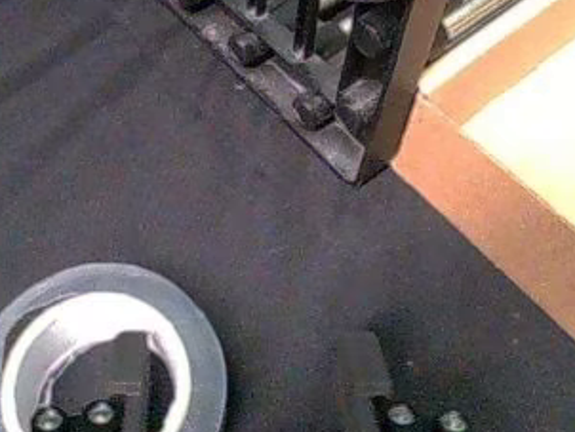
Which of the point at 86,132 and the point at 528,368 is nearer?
the point at 528,368

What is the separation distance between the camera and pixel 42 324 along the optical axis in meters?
0.179

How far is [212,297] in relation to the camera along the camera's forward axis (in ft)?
0.682

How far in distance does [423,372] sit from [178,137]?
99mm

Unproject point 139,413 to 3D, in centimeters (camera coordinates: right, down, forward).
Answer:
(-3.2, 4.2, 16.3)

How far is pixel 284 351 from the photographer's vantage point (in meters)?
0.202

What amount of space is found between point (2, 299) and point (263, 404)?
7.6 centimetres

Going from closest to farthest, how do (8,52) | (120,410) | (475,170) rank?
(120,410), (475,170), (8,52)

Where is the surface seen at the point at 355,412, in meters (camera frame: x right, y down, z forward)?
(0.014, 0.042, 0.169)

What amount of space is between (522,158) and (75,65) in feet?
0.482

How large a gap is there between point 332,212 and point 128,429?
0.298 ft

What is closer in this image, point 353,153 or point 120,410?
point 120,410

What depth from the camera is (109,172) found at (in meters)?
0.226

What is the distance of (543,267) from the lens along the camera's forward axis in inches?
7.89

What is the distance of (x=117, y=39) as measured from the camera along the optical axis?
252 millimetres

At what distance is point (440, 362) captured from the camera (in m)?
0.203

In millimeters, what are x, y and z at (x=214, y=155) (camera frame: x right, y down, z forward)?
(-23, -19, 230)

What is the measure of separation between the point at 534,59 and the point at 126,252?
0.142 meters

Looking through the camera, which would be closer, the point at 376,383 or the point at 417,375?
the point at 376,383

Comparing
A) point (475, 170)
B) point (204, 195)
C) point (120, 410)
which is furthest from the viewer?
point (204, 195)

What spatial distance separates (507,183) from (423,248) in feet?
0.119

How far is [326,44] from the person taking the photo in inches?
9.44

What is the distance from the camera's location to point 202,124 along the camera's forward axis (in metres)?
0.236
